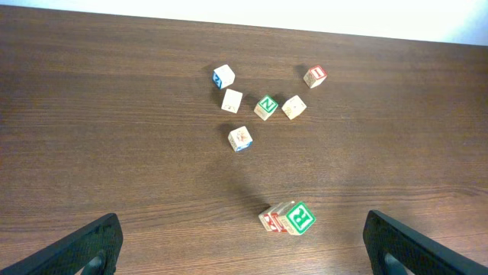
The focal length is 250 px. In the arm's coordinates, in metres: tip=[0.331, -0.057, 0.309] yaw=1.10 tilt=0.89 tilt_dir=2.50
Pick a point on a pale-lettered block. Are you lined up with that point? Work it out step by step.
Pale-lettered block: at (293, 107)
Going straight down, the gripper lands at: (203, 241)
Gap right in the picture ≈ 0.153 m
Gap up in the picture ≈ 0.238 m
Picture right, in the arm's axes = (cos(yaw), sin(yaw)) = (cos(1.10), sin(1.10)) = (0.454, 0.891)
Picture up, in the arm's axes = (-sin(yaw), cos(yaw)) = (-0.891, 0.454)
Move = gap right * picture right + gap up * picture up = 0.153 * (0.454, 0.891) + 0.238 * (-0.891, 0.454) = (-0.143, 0.244) m
New position = tip + move = (0.331, -0.057) + (-0.143, 0.244) = (0.188, 0.187) m
Distance to move = sqrt((-0.143)^2 + 0.244^2) = 0.283 m
Lined up (within 0.02 m)? 0.283 >= 0.02, so no
